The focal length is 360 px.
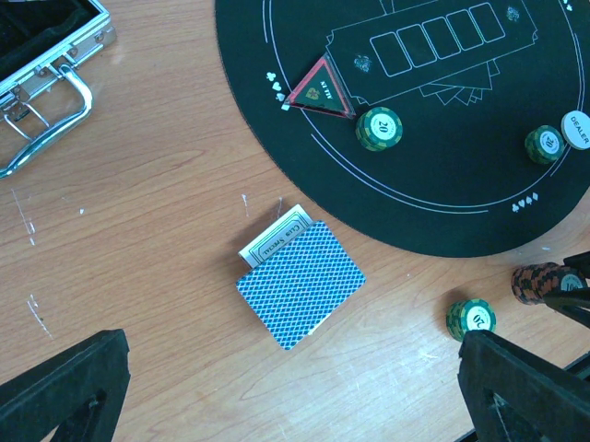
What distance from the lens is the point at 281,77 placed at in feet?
1.12

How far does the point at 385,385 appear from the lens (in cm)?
31.9

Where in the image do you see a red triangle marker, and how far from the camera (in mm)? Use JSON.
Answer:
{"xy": [320, 90], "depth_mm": 345}

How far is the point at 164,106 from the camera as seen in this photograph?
31.3 centimetres

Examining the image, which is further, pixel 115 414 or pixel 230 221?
pixel 230 221

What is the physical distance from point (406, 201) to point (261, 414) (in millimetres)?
232

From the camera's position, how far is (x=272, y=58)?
13.51 inches

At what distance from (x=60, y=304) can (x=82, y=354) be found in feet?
0.76

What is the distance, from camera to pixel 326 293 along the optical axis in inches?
11.13

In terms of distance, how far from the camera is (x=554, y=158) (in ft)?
1.28

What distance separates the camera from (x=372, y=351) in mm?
321

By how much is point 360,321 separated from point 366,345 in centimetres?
2.1

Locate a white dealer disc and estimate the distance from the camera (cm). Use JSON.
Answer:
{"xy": [576, 129], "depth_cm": 41.8}

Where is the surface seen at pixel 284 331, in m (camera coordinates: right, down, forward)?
(-0.005, 0.081, 0.270)

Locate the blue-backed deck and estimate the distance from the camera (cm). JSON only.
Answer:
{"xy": [302, 281], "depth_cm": 28.0}

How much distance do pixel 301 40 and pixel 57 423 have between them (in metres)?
0.36

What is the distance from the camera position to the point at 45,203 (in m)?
0.28

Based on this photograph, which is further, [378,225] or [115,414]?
[378,225]

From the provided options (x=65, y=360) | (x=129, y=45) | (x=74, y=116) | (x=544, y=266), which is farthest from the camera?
(x=544, y=266)

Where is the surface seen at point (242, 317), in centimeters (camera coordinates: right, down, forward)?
(-4.0, 7.8, 29.9)
